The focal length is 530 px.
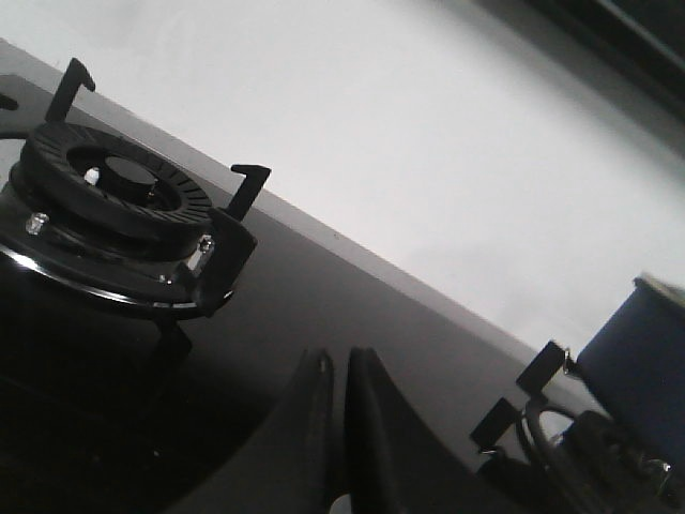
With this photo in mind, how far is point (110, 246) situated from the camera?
10.47 inches

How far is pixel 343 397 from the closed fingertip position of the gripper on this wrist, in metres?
0.19

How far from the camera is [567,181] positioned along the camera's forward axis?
1.997 ft

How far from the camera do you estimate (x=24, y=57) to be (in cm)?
50.3

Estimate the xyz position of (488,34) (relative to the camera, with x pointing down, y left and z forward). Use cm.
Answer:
(-20.6, -15.0, 54.7)

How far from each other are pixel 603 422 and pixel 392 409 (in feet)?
1.24

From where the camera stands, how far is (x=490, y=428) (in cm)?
37.9

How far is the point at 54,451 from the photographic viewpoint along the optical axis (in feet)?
0.56

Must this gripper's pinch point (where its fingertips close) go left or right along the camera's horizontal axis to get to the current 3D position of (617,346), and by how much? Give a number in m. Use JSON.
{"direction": "right", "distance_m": 0.195}

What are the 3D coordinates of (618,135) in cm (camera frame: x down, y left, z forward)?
(-11.2, -30.8, 59.6)

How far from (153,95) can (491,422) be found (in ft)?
1.43

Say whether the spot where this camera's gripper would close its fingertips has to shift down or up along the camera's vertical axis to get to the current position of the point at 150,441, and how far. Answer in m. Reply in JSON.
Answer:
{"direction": "down", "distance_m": 0.043}

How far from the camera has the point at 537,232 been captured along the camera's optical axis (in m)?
0.63

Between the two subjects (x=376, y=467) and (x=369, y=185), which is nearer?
(x=376, y=467)

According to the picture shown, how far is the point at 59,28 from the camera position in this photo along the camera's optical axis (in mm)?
512

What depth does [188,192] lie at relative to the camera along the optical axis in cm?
33.7

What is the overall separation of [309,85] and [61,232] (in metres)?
0.35

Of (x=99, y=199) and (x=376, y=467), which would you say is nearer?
(x=376, y=467)

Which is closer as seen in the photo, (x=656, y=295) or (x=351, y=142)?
(x=656, y=295)

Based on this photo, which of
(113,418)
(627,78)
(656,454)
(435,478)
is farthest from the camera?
(627,78)

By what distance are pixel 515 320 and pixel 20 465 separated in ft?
1.95

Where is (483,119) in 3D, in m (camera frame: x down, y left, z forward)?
(-0.127, -0.153, 0.577)

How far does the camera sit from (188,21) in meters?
0.52

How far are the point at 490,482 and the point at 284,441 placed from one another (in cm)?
28.5

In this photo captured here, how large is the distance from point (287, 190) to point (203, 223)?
28.7cm

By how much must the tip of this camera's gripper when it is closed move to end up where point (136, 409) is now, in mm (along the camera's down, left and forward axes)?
(34, 80, 90)

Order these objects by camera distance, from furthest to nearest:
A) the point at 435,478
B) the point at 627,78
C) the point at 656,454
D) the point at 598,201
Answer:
1. the point at 598,201
2. the point at 627,78
3. the point at 656,454
4. the point at 435,478
